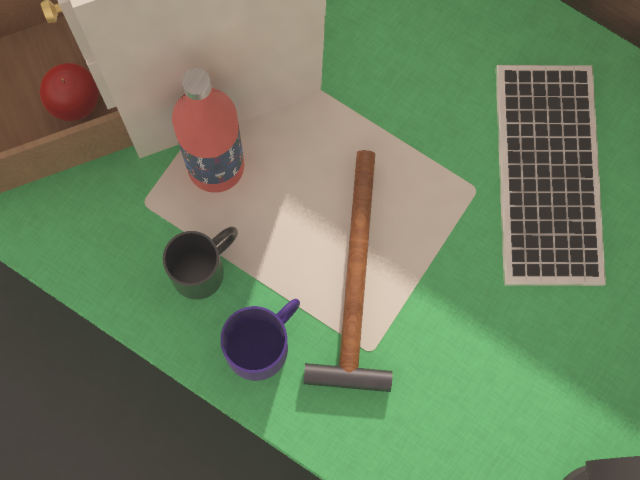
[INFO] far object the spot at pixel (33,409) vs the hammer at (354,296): the spot at pixel (33,409)
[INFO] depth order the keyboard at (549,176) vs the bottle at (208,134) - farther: the keyboard
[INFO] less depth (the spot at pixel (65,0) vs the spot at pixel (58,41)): the spot at pixel (65,0)
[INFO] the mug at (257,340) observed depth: 1.45 meters
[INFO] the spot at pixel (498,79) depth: 1.53 meters
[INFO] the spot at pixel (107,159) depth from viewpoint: 1.51 meters
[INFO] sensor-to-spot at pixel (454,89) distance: 1.54 meters
